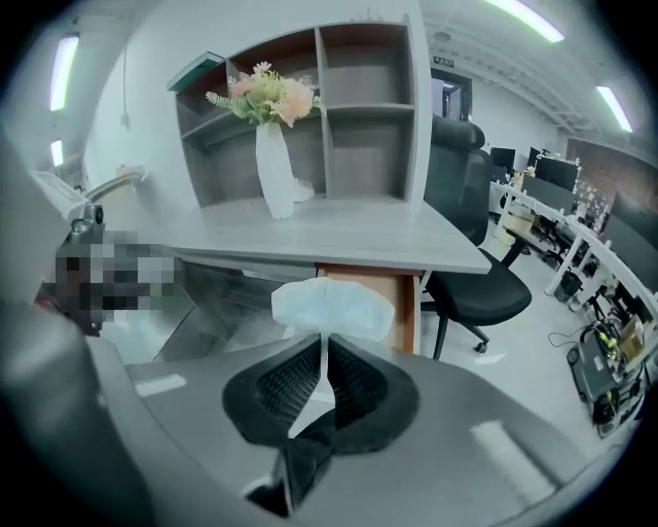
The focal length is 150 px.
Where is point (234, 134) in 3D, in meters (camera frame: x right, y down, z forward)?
(-0.387, -0.526, 0.497)

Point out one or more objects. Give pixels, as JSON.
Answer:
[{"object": "drawer", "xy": [377, 296]}]

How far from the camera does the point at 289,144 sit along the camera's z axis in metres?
0.51

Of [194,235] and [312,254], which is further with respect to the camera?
[194,235]

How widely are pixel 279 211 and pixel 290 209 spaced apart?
0.03 meters

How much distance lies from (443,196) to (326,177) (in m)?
0.66

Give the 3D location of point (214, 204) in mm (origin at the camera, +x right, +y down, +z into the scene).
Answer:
(-539, -262, 632)

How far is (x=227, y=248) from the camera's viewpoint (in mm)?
262

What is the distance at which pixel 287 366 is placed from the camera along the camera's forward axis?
0.224 ft

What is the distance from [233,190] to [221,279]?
0.47 metres

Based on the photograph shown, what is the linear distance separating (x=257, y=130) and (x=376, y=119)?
0.39 meters

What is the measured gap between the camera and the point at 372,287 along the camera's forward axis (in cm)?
32.9

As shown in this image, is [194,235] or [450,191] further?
[450,191]

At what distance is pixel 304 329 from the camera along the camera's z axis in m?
0.11

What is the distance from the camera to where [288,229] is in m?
0.31

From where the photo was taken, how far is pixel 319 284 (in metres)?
0.12

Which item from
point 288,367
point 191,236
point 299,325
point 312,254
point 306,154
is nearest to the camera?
point 288,367

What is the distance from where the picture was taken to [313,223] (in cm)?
32.1
